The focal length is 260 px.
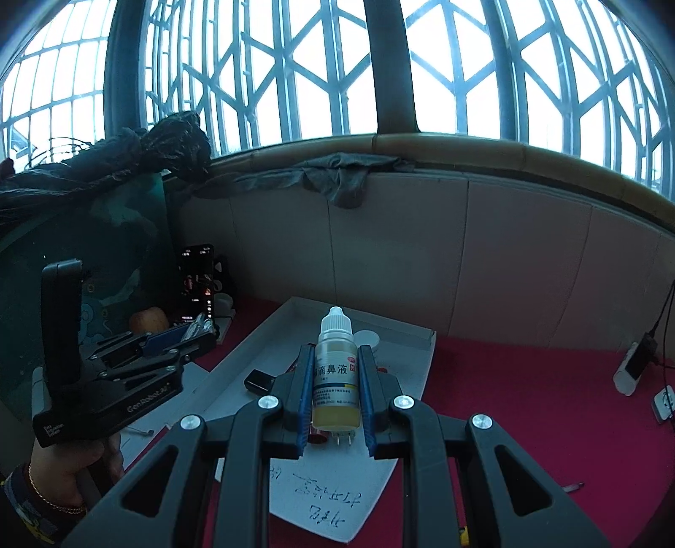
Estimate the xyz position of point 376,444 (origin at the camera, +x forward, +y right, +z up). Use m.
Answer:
(0.064, 0.012, -0.046)

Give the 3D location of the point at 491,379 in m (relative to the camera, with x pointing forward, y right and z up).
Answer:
(0.306, 0.224, -0.135)

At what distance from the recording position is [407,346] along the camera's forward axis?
0.382 m

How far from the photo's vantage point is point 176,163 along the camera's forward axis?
363 mm

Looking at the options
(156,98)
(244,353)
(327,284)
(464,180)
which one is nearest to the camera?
(464,180)

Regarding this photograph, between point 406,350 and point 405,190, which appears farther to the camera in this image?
point 406,350

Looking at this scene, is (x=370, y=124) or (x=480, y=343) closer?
(x=480, y=343)

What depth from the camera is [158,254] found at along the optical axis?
1.495ft

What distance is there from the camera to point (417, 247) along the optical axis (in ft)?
1.140

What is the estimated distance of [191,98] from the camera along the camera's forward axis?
0.570 metres

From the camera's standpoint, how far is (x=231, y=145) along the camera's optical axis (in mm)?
613

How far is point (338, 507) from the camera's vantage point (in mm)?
190

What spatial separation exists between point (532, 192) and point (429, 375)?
0.286m

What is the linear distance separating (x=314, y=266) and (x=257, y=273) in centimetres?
13.3

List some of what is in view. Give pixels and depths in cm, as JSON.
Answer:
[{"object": "upright white-capped dropper bottle", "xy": [335, 362], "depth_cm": 10.6}]

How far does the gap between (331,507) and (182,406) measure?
215 mm

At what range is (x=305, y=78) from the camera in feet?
1.520

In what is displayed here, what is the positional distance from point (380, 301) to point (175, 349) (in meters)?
0.314
